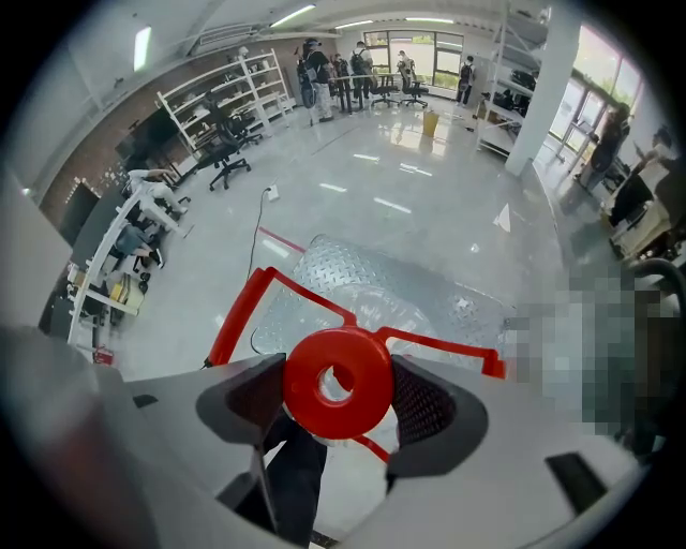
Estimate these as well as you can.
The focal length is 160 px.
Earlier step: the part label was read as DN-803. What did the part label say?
DN-803
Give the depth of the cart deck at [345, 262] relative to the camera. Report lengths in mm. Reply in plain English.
It's 731mm away.
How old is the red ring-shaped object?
I can't tell its age from the photo.
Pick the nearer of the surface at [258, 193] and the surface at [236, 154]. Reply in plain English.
I'd say the surface at [258, 193].
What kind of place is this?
A workshop or lab-like indoor room
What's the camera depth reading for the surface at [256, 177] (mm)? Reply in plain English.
Its depth is about 1630mm.
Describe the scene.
A gripper holds a red ring-shaped part with thin red arms above a metal plate with a raised tread pattern. Behind it is a large room with a shiny pale floor, white shelves and office chairs. Several people are standing near the windows at the back, and others are at the sides.
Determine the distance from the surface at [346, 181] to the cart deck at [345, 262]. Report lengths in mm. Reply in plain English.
About 960mm, straight-line.
